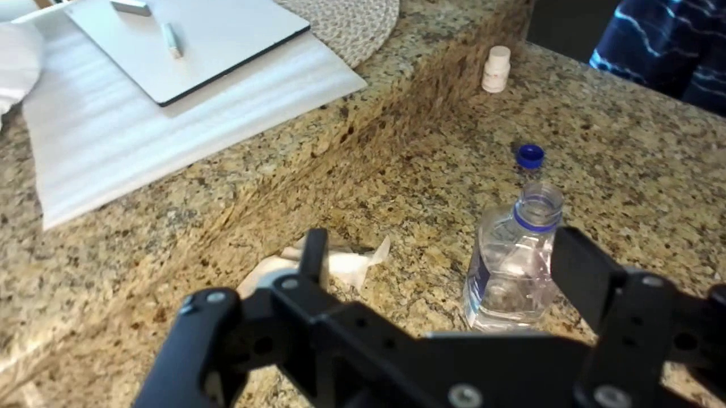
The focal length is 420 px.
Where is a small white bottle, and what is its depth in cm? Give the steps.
Location: (496, 71)
Opposite edges: (490, 93), (503, 46)
Size in the image = sqrt((503 - 490)^2 + (93 - 46)^2) = 49 px
Real size: about 6.4 cm
Depth = focal length * real size / size in the image = 420 * 6.4 / 49 = 54.9 cm
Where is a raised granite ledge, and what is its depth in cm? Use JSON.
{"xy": [283, 147], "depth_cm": 39.3}
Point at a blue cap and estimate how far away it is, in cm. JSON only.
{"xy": [531, 157], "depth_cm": 50.9}
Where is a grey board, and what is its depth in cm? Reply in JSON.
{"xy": [210, 39], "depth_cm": 48.8}
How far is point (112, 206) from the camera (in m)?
0.359
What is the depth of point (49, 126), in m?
0.420
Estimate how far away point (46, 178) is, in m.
0.375
